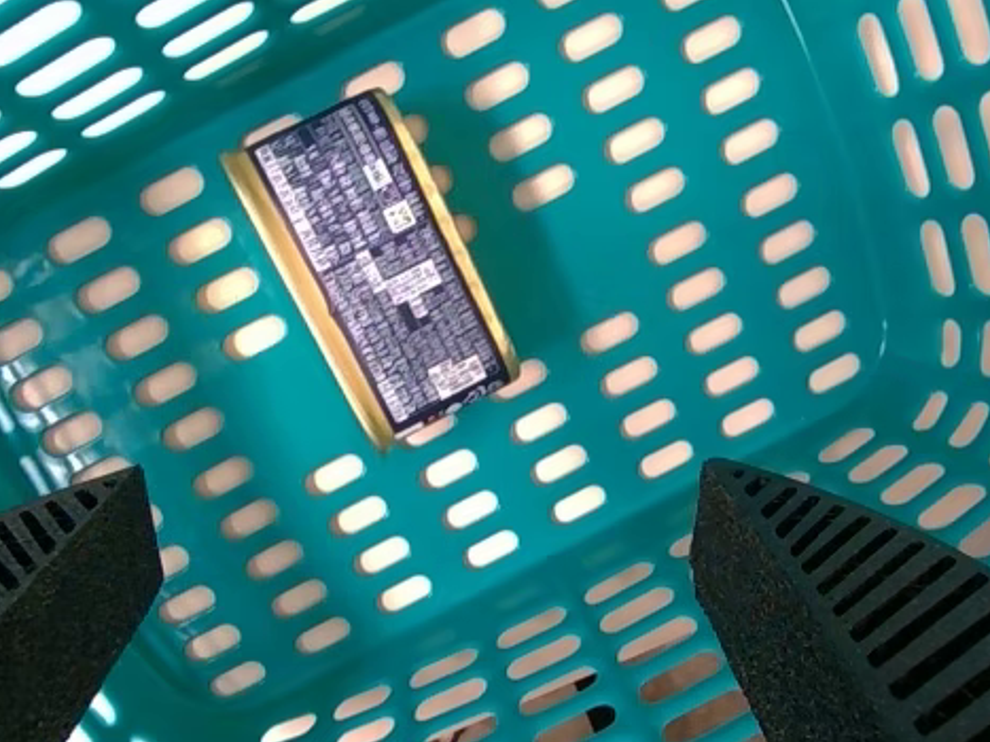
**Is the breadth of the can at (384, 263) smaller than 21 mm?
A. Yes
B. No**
B

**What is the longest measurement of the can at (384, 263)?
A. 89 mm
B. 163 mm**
A

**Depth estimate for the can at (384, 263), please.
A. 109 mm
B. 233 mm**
B

